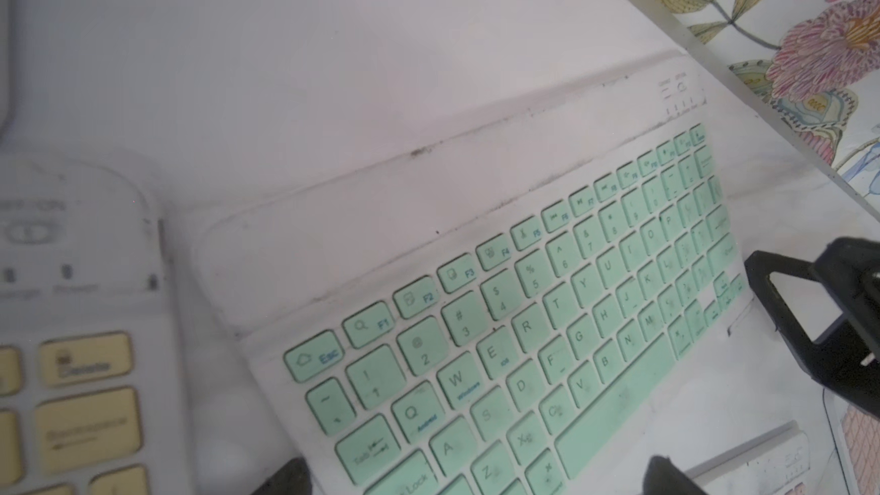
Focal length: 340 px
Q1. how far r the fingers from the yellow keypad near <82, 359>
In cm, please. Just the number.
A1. 9.7

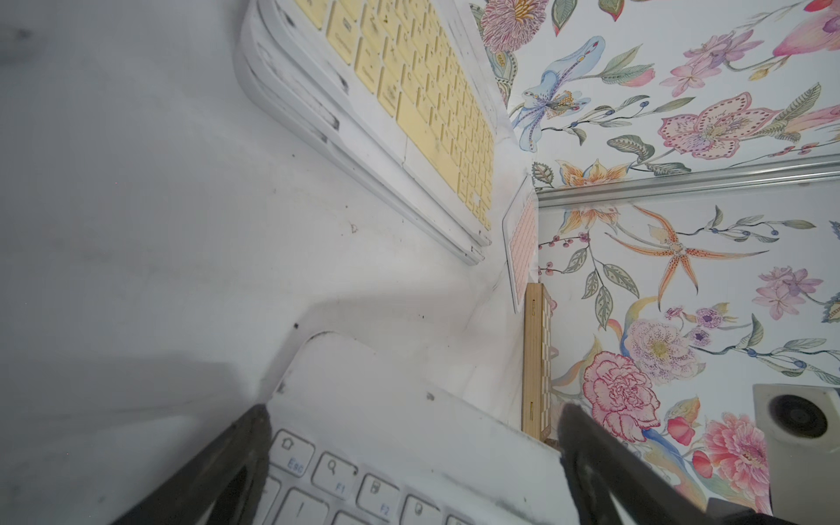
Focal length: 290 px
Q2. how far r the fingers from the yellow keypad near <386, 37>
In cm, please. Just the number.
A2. 16.1

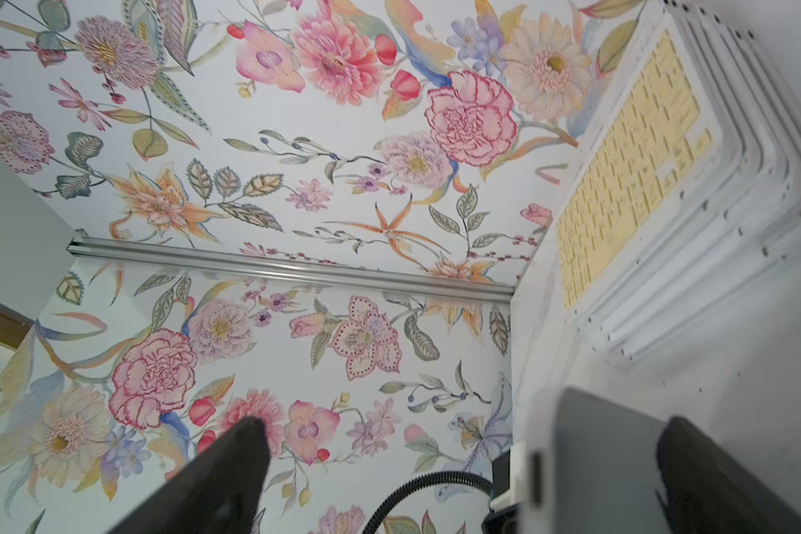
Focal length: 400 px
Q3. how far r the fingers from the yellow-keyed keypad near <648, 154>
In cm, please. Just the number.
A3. 24.9

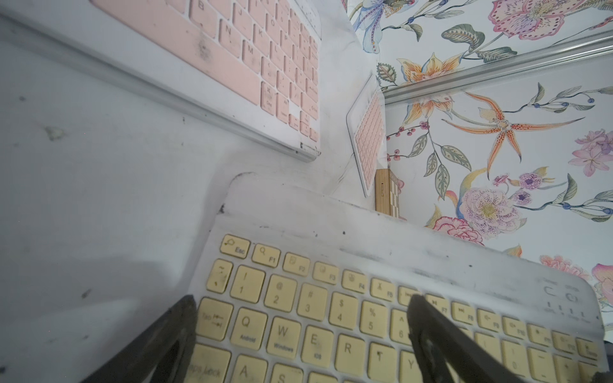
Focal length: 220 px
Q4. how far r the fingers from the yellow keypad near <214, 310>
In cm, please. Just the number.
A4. 3.9

